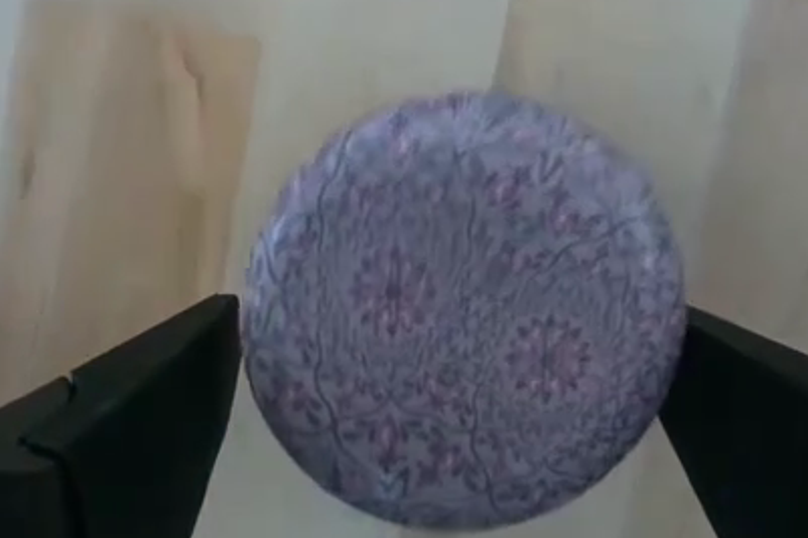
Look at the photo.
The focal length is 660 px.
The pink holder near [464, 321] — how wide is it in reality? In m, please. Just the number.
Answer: 0.059
